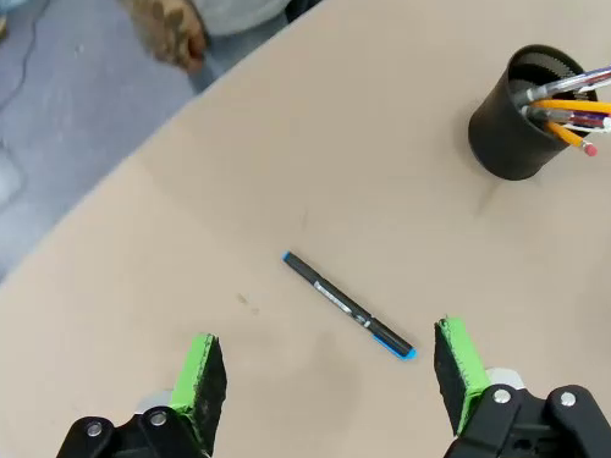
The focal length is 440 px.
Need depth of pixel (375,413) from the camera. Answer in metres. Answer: 0.335 metres.
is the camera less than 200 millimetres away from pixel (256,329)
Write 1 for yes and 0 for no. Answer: 0
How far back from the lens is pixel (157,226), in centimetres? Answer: 36.9 centimetres.
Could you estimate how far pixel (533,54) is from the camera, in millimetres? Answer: 295 millimetres.
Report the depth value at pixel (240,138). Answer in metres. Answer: 0.382 metres.
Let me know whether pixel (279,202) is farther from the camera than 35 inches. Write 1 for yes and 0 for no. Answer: 0
